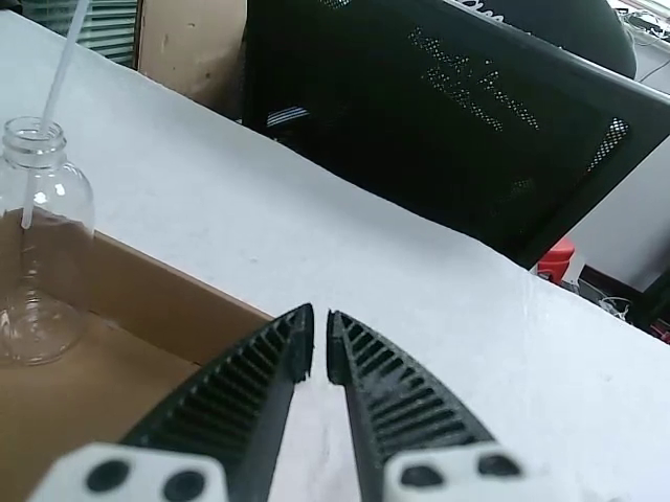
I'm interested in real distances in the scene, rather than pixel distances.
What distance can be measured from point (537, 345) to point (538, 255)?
0.668 feet

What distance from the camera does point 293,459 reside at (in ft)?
0.73

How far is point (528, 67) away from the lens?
0.37 metres

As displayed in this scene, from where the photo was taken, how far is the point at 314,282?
318 mm

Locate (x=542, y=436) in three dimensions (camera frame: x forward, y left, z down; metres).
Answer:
(0.277, -0.115, 0.108)

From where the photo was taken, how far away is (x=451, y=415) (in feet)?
0.29

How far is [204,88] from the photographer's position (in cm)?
102.6

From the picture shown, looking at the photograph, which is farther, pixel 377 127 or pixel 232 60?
pixel 232 60

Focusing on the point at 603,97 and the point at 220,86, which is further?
the point at 220,86

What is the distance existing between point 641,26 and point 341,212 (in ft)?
4.15

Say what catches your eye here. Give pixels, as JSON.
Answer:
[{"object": "thin tube", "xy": [58, 73]}]

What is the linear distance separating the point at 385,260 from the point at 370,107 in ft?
0.72

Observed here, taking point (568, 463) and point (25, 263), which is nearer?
point (25, 263)

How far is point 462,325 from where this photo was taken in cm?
33.2

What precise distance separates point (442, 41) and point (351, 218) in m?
0.17

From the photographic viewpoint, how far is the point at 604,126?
0.39m

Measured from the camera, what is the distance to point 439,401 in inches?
3.65

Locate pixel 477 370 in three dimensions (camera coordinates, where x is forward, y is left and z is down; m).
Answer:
(0.303, -0.085, 0.076)
